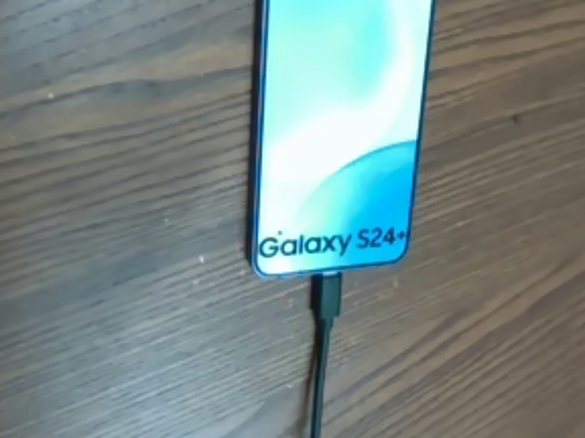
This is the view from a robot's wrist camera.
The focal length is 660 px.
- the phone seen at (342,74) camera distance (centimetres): 26.2
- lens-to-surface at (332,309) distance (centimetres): 29.7
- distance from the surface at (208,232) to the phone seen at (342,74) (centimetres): 8.3
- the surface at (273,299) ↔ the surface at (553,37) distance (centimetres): 18.0
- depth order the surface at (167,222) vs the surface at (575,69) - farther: surface at (575,69)
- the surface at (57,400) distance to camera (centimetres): 26.5
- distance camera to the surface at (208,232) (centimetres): 26.8
